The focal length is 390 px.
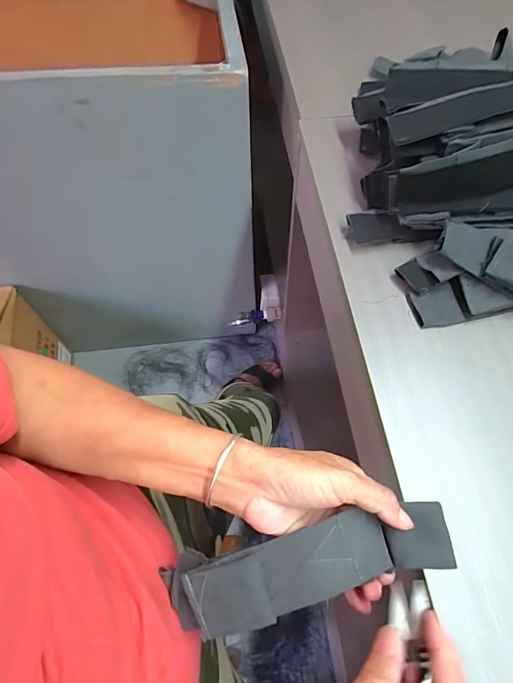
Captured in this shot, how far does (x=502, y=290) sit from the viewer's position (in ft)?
1.258

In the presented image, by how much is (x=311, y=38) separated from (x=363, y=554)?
0.994 metres

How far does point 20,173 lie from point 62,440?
2.339ft

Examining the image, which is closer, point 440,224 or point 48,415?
point 48,415

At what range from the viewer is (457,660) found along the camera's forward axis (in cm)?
18.6

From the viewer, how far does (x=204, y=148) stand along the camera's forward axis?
2.594 ft

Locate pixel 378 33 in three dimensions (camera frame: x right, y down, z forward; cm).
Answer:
(25.6, -62.8, 86.4)

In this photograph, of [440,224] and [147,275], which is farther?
[147,275]

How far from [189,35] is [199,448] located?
103.0 cm

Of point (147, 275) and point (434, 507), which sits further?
point (147, 275)

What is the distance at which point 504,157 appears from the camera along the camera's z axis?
0.376 meters

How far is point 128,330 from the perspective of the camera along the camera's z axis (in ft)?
3.811

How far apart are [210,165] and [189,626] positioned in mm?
801

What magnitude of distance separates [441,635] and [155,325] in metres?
1.097

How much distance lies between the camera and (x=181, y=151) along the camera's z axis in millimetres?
796

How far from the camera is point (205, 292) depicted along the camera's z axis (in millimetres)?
1173

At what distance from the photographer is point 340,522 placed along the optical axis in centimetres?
25.5

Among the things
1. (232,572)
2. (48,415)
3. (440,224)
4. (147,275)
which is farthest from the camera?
(147,275)

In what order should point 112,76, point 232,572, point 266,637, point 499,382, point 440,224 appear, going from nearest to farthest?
point 232,572, point 499,382, point 440,224, point 112,76, point 266,637

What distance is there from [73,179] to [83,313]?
14.47 inches

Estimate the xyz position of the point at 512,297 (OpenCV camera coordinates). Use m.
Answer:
(0.260, -0.043, 0.387)

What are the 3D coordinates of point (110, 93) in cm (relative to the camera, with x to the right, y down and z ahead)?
(-22.3, -37.8, 66.2)

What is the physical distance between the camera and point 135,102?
67.4 centimetres
